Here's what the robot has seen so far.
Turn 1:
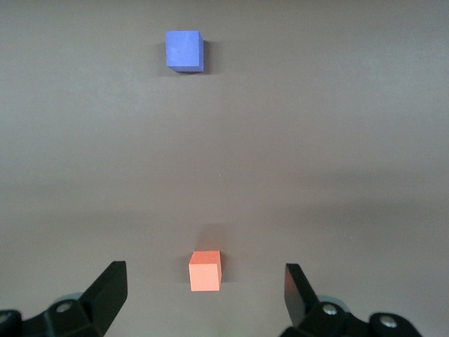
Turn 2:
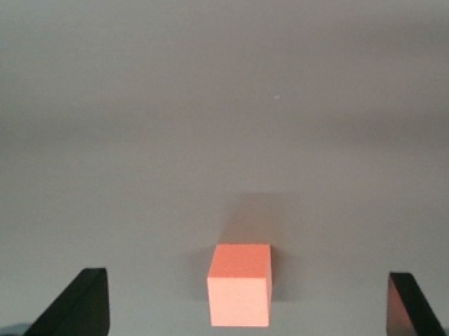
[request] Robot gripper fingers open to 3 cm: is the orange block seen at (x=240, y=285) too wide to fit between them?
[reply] yes
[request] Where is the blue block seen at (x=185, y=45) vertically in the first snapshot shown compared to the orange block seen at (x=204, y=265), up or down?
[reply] up
